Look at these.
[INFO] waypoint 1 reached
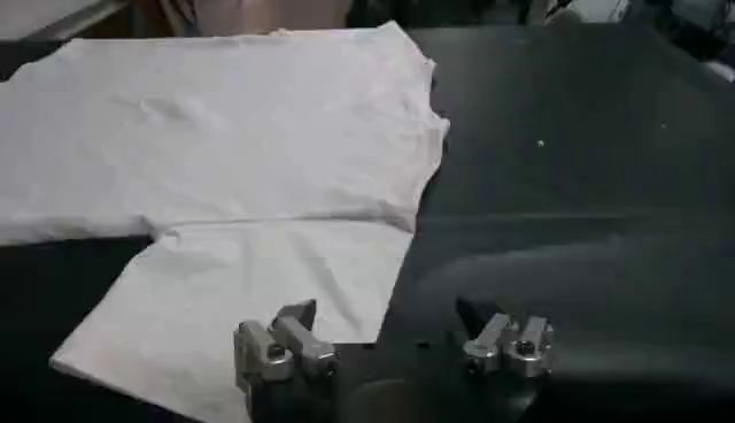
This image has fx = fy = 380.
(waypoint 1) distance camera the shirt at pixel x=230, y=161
Roughly 37.4 centimetres.
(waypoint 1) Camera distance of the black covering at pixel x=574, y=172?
Roughly 33.8 centimetres.
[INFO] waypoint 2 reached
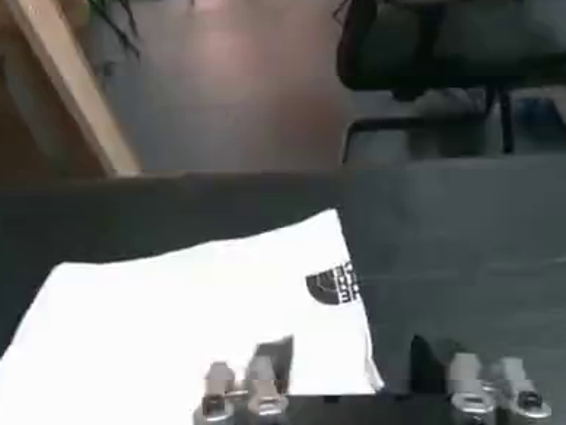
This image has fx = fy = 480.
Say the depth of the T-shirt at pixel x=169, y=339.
Roughly 25.0 centimetres.
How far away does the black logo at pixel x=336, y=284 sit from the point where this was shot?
Roughly 25.4 centimetres.
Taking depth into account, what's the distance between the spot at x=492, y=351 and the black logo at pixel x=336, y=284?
Roughly 8.6 centimetres.
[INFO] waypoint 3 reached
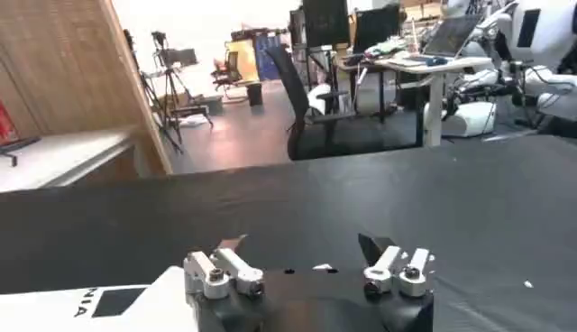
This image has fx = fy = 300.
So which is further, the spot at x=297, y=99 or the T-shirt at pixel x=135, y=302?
The spot at x=297, y=99.
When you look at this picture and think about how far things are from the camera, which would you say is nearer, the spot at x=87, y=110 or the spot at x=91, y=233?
The spot at x=91, y=233.
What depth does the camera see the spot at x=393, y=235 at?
Roughly 35.8 centimetres.
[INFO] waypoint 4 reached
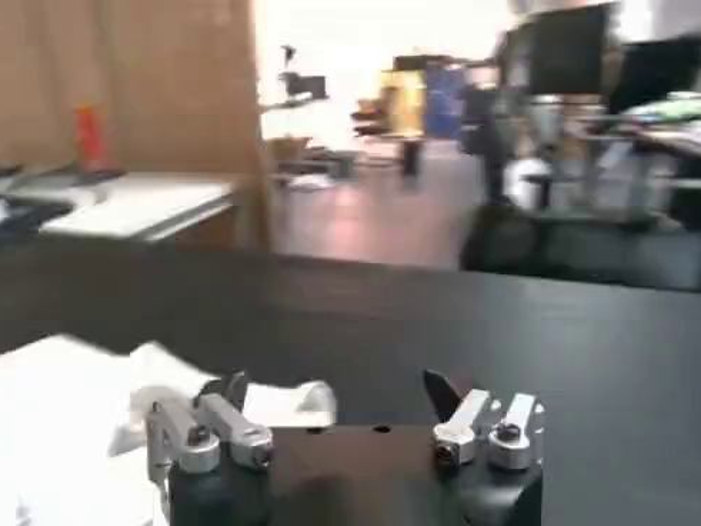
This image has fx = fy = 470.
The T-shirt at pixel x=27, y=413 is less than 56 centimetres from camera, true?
Yep.
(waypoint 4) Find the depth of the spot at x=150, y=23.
Roughly 144.5 centimetres.
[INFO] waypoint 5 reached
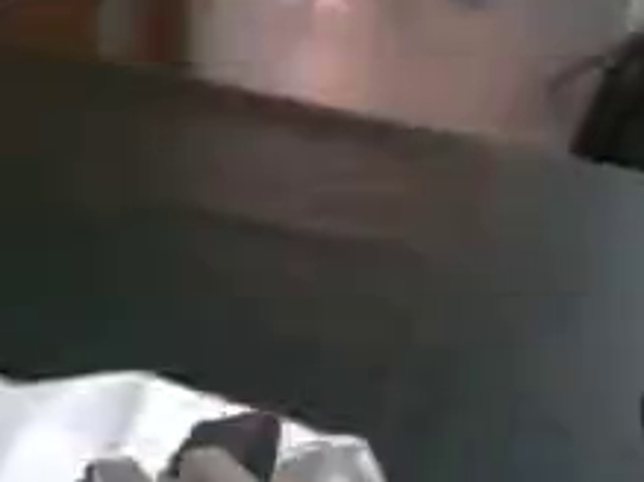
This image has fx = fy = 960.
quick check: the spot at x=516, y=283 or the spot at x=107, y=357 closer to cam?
The spot at x=107, y=357.
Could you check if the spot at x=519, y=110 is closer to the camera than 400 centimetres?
Yep.
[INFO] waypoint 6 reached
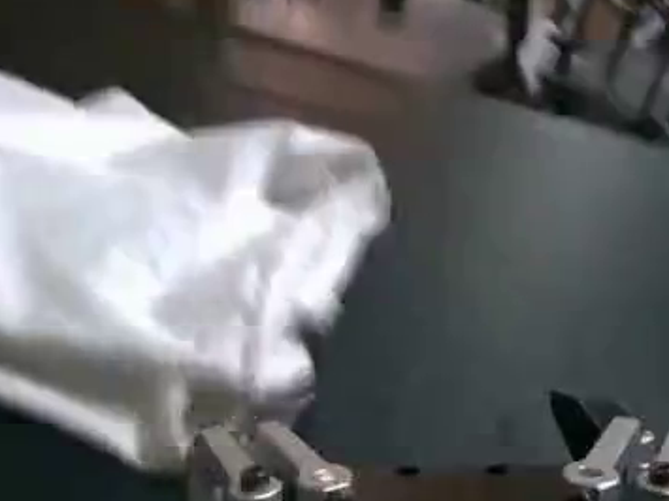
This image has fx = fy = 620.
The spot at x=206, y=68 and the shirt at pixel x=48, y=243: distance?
Roughly 36.2 centimetres.
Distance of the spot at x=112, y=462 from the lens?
Roughly 21.3 centimetres.
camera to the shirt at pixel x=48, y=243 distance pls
Roughly 26.0 centimetres.
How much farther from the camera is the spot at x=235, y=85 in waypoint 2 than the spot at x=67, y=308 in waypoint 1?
223.8 centimetres.
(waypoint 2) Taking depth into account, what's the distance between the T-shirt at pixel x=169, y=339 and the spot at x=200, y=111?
Roughly 219.0 centimetres.
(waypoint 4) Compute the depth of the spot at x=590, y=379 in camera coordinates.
Roughly 40.0 centimetres.
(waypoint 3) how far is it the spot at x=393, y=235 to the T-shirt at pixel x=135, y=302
Roughly 30.2 centimetres.
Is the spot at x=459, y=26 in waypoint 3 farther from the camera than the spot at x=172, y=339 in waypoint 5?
Yep.
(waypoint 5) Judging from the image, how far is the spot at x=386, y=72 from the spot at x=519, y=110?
Roughly 52.5 centimetres.
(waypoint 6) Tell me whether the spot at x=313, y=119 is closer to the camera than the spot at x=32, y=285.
Nope.
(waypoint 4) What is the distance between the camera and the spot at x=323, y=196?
Roughly 461.2 centimetres.
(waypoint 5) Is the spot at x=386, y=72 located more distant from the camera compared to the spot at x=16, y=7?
Yep.
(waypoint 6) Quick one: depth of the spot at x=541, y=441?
Roughly 24.5 centimetres.
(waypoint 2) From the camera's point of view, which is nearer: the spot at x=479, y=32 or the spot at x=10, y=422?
The spot at x=10, y=422.
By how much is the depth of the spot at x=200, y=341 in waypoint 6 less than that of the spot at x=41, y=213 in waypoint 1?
8.8 centimetres.
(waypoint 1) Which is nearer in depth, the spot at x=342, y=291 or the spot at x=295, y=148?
The spot at x=342, y=291.
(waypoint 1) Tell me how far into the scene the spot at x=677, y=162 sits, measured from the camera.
Roughly 34.2 centimetres.
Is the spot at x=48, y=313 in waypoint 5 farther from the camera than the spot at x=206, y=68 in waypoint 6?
Nope.
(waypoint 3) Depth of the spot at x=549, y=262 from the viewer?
Roughly 28.6 centimetres.
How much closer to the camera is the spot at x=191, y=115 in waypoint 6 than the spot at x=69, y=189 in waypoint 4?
79.0 centimetres.
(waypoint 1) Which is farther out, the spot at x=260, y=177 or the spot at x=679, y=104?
The spot at x=679, y=104.
